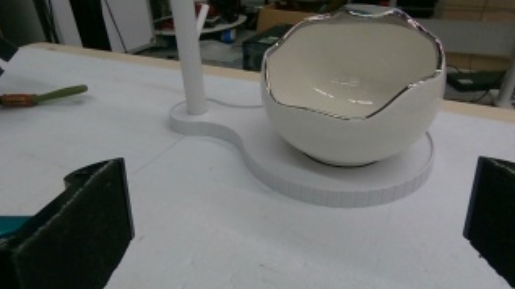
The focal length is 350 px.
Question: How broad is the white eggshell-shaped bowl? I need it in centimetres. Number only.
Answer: 12.8

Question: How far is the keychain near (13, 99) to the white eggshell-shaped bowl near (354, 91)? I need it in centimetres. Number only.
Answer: 38.7

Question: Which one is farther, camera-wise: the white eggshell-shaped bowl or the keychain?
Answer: keychain

